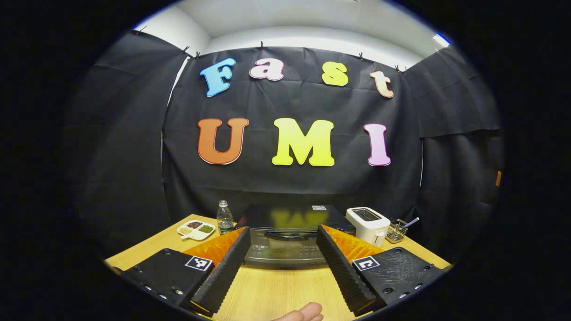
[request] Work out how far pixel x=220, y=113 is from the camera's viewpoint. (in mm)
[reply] 773 millimeters
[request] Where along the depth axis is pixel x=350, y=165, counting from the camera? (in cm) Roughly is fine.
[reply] 75 centimeters
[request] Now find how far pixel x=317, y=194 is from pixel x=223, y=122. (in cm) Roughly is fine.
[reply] 69 centimeters
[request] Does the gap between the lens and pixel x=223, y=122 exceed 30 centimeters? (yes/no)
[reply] yes
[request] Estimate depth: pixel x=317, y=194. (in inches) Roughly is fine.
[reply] 29 inches
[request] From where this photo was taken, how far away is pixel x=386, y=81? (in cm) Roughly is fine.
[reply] 75 centimeters
